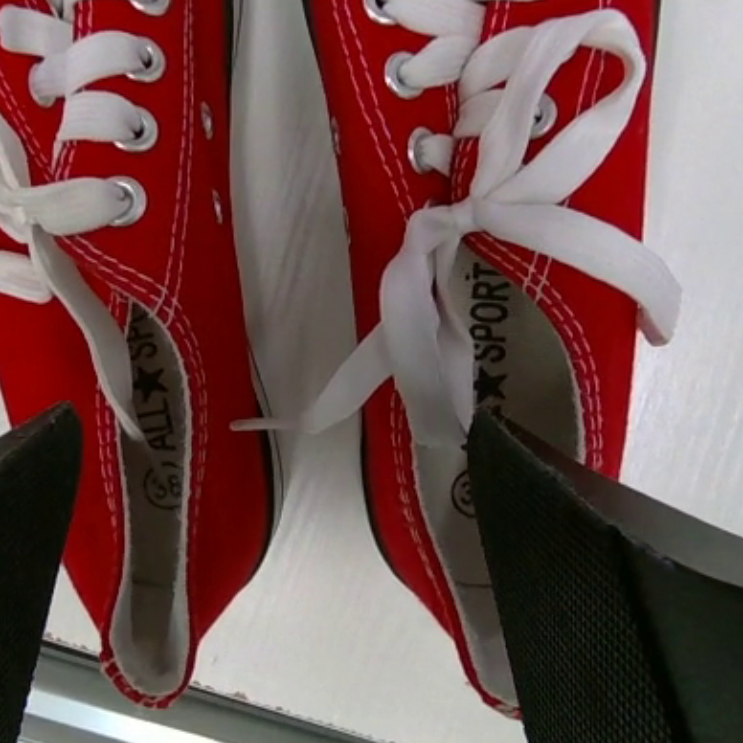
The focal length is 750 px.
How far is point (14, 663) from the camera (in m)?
0.12
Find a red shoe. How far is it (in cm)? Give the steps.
Position in the image: (485, 12)
Edges: (354, 296), (675, 289)
Apparent span = √((675 − 354)² + (296 − 289)²) = 321 px
Real span ≈ 6.4 cm
Depth = focal length × real span / apparent span = 750 × 6.4 / 321 = 15.0 cm
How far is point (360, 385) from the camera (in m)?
0.15
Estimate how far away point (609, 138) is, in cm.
14.6
